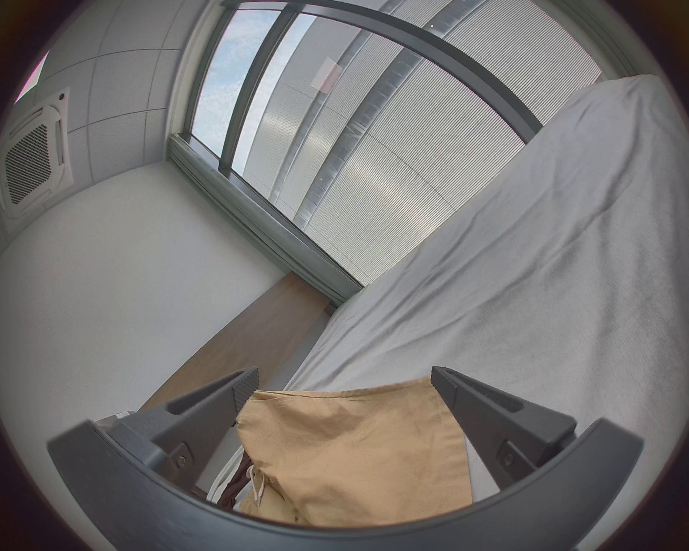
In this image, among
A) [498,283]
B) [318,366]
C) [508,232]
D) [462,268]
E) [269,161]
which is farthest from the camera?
[269,161]

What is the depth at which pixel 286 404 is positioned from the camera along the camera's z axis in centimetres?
31.3

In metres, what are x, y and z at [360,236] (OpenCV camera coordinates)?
(0.106, -0.262, 1.213)

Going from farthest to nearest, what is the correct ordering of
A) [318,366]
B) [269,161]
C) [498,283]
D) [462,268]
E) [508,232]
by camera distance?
1. [269,161]
2. [318,366]
3. [462,268]
4. [508,232]
5. [498,283]

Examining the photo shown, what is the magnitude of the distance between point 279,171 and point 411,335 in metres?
1.37

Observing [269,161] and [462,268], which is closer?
[462,268]

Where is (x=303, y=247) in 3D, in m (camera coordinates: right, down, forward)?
(-0.289, -0.200, 1.280)

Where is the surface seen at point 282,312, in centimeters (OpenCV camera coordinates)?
(-41.2, 24.3, 118.8)

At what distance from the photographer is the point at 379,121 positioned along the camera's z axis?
0.82m

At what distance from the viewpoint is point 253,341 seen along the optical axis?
98.3 centimetres

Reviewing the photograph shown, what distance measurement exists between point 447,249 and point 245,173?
1628 mm

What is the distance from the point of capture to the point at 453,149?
744 millimetres

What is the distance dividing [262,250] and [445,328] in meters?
1.46

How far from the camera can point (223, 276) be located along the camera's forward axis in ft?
3.85

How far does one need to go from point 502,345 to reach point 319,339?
3.406 ft

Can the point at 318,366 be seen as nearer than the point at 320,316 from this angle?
Yes

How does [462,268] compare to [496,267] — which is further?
[462,268]

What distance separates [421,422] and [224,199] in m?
1.74

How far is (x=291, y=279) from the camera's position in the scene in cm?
139.4

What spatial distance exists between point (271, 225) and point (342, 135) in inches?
29.94

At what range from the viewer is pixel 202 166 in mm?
1216

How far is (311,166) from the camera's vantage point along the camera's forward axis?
1102 millimetres

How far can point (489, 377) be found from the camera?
0.544ft
